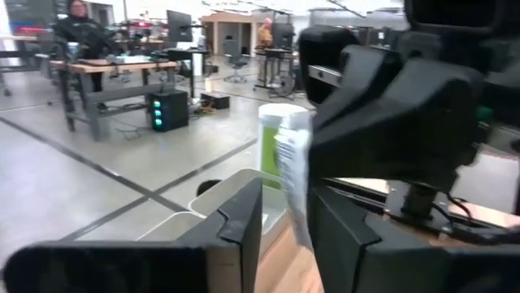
the thin pale sachet at pixel [294, 176] in-plane fingertip correction: 4 millimetres to the right and 6 millimetres up
forward TCP travel left to the thin pale sachet at pixel [294, 176]: 6 millimetres
